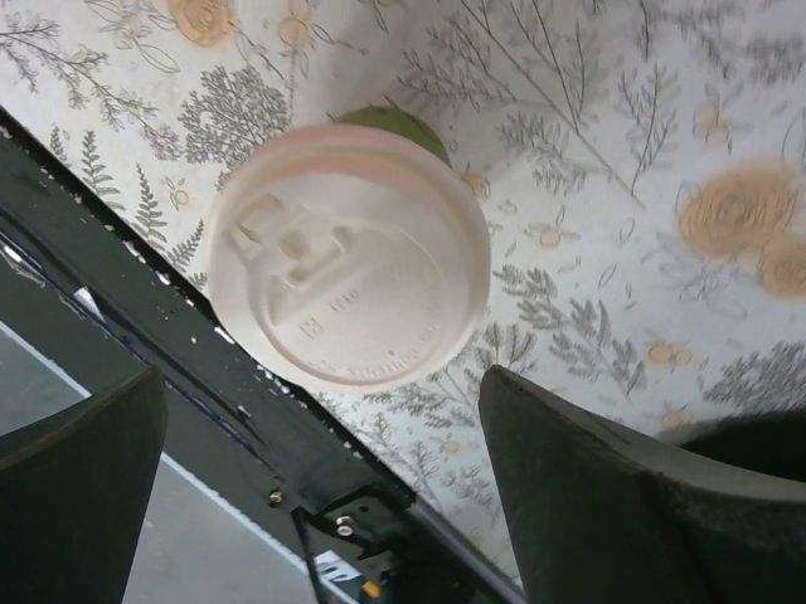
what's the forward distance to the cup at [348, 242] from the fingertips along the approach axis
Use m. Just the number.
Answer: 0.031
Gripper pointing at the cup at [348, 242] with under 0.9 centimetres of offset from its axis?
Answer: No.
